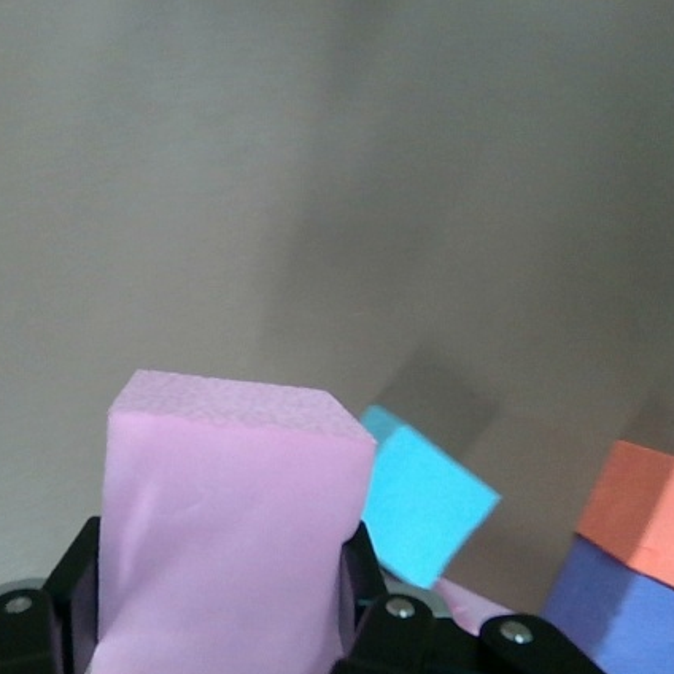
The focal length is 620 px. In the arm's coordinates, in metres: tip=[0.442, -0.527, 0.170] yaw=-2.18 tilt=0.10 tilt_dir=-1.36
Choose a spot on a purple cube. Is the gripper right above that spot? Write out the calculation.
Purple cube: at (649, 636)
Spot straight below the gripper: (225, 568)
Gap right in the image: about 0.207 m
Gap up in the image: about -0.094 m
Image right, in the arm's axes = (cos(yaw), sin(yaw)) = (cos(-2.18), sin(-2.18)) = (-0.572, -0.820)
Image up, in the arm's axes = (-sin(yaw), cos(yaw)) = (0.820, -0.572)
Move = gap right * image right + gap up * image up = 0.207 * (-0.572, -0.820) + (-0.094) * (0.820, -0.572) = (-0.195, -0.116) m
Goal = tip + move = (0.442, -0.527) + (-0.195, -0.116) = (0.247, -0.643) m
Distance to move = sqrt((-0.195)^2 + (-0.116)^2) = 0.227 m
Lined up (within 0.02 m)? 0.227 >= 0.02, so no
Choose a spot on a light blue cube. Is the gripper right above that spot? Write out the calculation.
Light blue cube: at (426, 496)
Spot straight below the gripper: (225, 568)
Gap right in the image: about 0.094 m
Gap up in the image: about -0.017 m (as if seen from straight overhead; perspective puts the point's pixel above the landing spot)
Image right, in the arm's axes = (cos(yaw), sin(yaw)) = (cos(-2.18), sin(-2.18)) = (-0.572, -0.820)
Image up, in the arm's axes = (-sin(yaw), cos(yaw)) = (0.820, -0.572)
Move = gap right * image right + gap up * image up = 0.094 * (-0.572, -0.820) + (-0.017) * (0.820, -0.572) = (-0.068, -0.067) m
Goal = tip + move = (0.442, -0.527) + (-0.068, -0.067) = (0.374, -0.594) m
Distance to move = sqrt((-0.068)^2 + (-0.067)^2) = 0.095 m
Lined up (within 0.02 m)? 0.095 >= 0.02, so no
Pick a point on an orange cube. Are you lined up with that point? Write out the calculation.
Orange cube: at (673, 523)
Spot straight below the gripper: (225, 568)
Gap right in the image: about 0.220 m
Gap up in the image: about -0.038 m (as if seen from straight overhead; perspective puts the point's pixel above the landing spot)
Image right, in the arm's axes = (cos(yaw), sin(yaw)) = (cos(-2.18), sin(-2.18)) = (-0.572, -0.820)
Image up, in the arm's axes = (-sin(yaw), cos(yaw)) = (0.820, -0.572)
Move = gap right * image right + gap up * image up = 0.220 * (-0.572, -0.820) + (-0.038) * (0.820, -0.572) = (-0.157, -0.159) m
Goal = tip + move = (0.442, -0.527) + (-0.157, -0.159) = (0.285, -0.686) m
Distance to move = sqrt((-0.157)^2 + (-0.159)^2) = 0.223 m
Lined up (within 0.02 m)? 0.223 >= 0.02, so no
